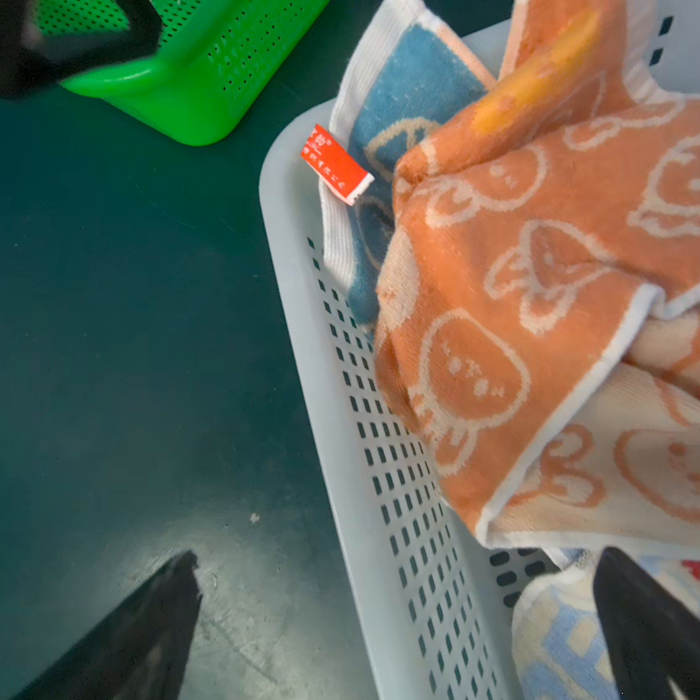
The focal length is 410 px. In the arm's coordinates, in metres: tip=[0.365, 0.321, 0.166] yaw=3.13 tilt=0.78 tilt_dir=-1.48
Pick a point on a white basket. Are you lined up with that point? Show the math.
White basket: at (406, 510)
Spot straight below the gripper: (401, 536)
Error right in the image ≈ 0.002 m
Error up in the image ≈ 0.007 m
Image right, in the arm's axes = (cos(yaw), sin(yaw)) = (cos(3.13), sin(3.13)) = (-1.000, 0.012)
Image up, in the arm's axes = (-sin(yaw), cos(yaw)) = (-0.012, -1.000)
Move = error right × image right + error up × image up = 0.002 × (-1.000, 0.012) + 0.007 × (-0.012, -1.000) = (-0.002, -0.007) m
New position = tip + move = (0.365, 0.321) + (-0.002, -0.007) = (0.363, 0.314) m
Length of the move = √((-0.002)² + (-0.007)²) = 0.007 m
Lined up (within 0.02 m)? 0.007 < 0.02, so yes
